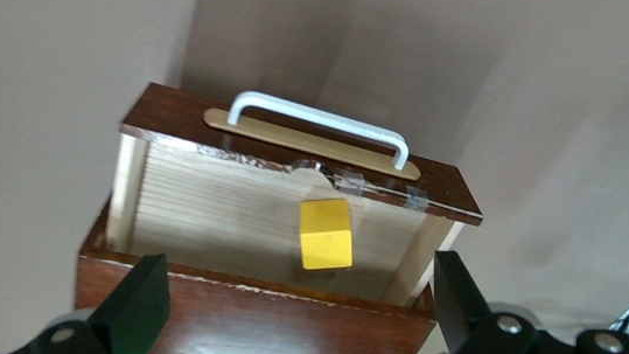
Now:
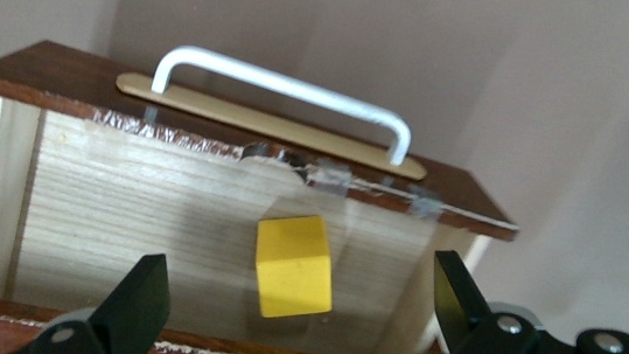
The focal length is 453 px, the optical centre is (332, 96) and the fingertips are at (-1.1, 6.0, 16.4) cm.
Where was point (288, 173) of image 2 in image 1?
[322, 177]
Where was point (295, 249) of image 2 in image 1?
[327, 225]
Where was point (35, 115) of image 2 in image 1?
[147, 134]
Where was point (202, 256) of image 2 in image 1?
[260, 225]
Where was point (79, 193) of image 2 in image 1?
[176, 183]
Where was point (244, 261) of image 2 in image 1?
[290, 228]
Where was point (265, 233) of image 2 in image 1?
[305, 211]
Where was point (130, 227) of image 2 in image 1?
[210, 205]
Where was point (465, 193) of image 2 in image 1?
[449, 188]
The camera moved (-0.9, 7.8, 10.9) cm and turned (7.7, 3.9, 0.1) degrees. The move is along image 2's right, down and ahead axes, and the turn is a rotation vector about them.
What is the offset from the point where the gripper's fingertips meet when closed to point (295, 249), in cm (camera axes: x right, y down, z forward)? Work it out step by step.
Same point in image 1: (327, 225)
Lens distortion: small
With the camera's turn undone = (327, 225) rotated by (-7.7, -3.9, -0.1) degrees = (295, 294)
Disparity in y = 294 - 249 = 45 px
Pixels from centre = 294 - 96 = 198 px
Depth = (focal length * move down - pixels from centre * move ahead) / disparity = (453 * 7.8 - 198 * 10.9) / 45 = (3533.4 - 2158.2) / 45 = 1375.2 / 45 = 30.6 cm
Right of the camera = (x - centre x) * depth / focal length = (295 - 332) * 30.6 / 453 = -2.5 cm
Down from the camera = (y - centre y) * depth / focal length = (249 - 96) * 30.6 / 453 = 10.3 cm
Offset = (right, down, depth) - fingertips = (-2.5, 10.3, 30.6) - (-1.1, 6.0, 16.4) = (-1.4, 4.3, 14.2) cm
Is that point where the fingertips would close? no
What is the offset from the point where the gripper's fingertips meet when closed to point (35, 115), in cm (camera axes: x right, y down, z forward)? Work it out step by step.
Same point in image 1: (147, 134)
Lens distortion: small
With the camera's turn undone = (147, 134) rotated by (-7.7, -3.9, -0.1) degrees = (106, 199)
Disparity in y = 199 - 115 = 84 px
Pixels from centre = 199 - 96 = 103 px
Depth = (focal length * move down - pixels from centre * move ahead) / disparity = (453 * 7.8 - 103 * 10.9) / 84 = (3533.4 - 1122.7) / 84 = 2410.7 / 84 = 28.7 cm
Right of the camera ≈ -19.0 cm
Down from the camera ≈ 1.2 cm
Offset = (right, down, depth) - fingertips = (-19.0, 1.2, 28.7) - (-1.1, 6.0, 16.4) = (-17.9, -4.8, 12.3) cm
Is that point where the fingertips would close? no
